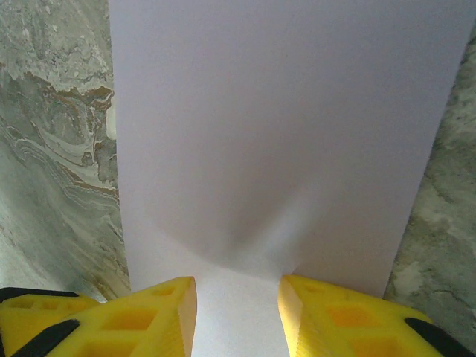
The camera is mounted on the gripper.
Q: Is the sheet @ x=282, y=134 at a distance of less than 8.8cm from the tips of the gripper fingers? (yes/no)
A: yes
